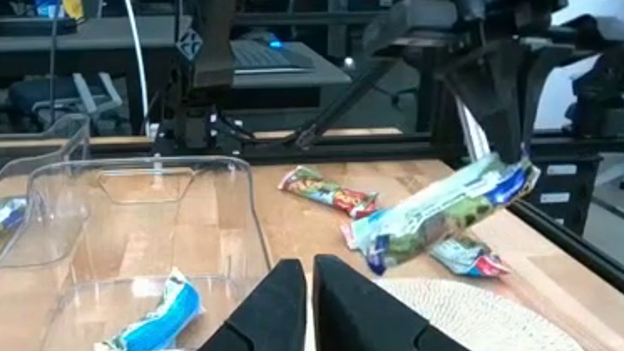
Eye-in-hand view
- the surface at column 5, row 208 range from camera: 50.1 cm
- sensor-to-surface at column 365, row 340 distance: 7.3 cm
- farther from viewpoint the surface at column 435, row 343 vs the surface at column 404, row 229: The surface at column 404, row 229
